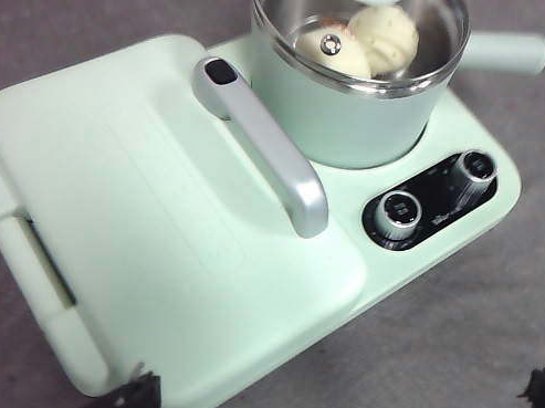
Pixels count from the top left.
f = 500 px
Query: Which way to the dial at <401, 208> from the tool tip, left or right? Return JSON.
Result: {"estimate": "right"}
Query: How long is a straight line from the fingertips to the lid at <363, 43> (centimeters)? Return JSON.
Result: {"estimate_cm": 30.9}
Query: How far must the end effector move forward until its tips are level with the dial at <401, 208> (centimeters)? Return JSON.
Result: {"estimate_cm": 26.0}
